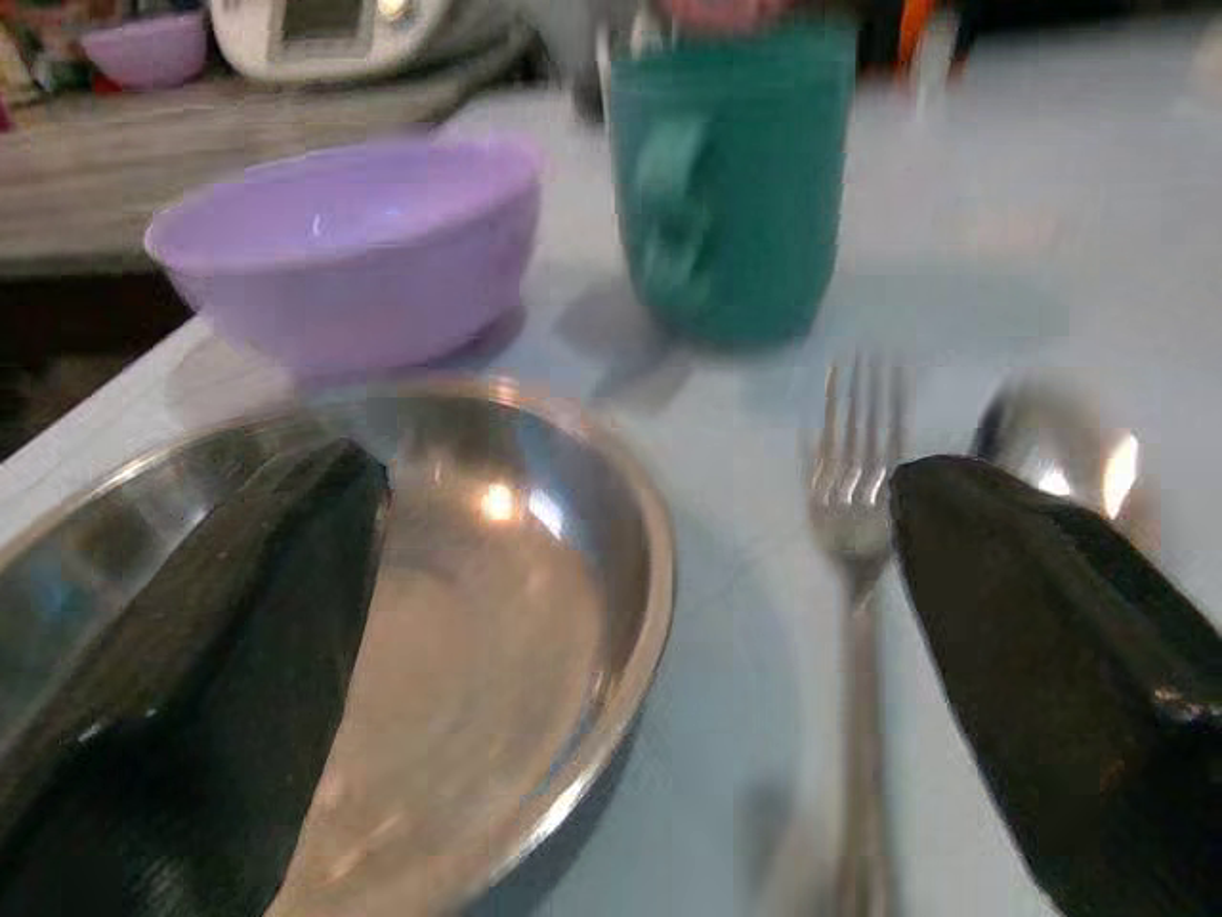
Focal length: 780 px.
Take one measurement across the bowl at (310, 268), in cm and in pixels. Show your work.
True span: about 12.1 cm
Opposite edges: (179, 293), (536, 226)
Span in pixels = sqrt((536 - 179)^2 + (293 - 226)^2) = 363 px
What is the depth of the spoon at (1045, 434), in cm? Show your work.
True span: about 4.8 cm
Opposite edges: (991, 403), (1148, 492)
Span in pixels = sqrt((1148 - 991)^2 + (492 - 403)^2) = 180 px
Depth = focal length * true span / span in pixels = 780 * 4.8 / 180 = 20.8 cm
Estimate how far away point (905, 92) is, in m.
0.551
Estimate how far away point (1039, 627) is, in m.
0.069
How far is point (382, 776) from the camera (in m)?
0.157
